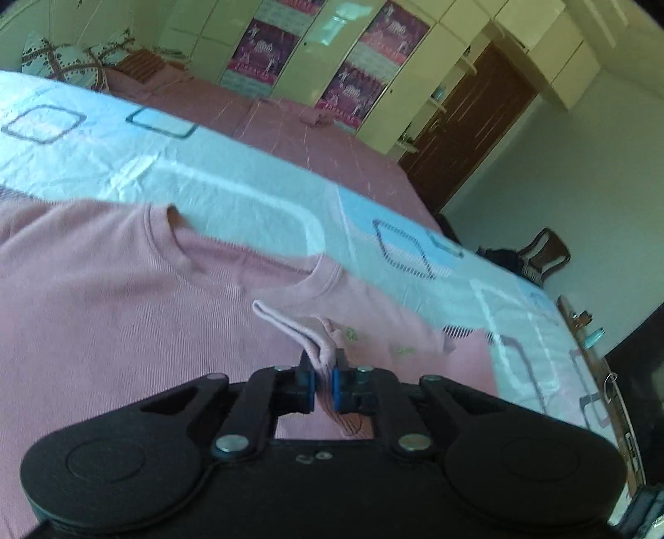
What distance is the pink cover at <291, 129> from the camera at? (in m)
1.326 meters.
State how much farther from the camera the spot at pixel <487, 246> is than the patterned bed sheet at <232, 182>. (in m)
2.468 meters.
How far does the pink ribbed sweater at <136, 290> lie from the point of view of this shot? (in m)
0.176 meters.
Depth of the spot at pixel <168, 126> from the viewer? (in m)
0.349 meters.
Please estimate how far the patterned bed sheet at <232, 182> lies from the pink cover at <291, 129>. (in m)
1.158 meters.
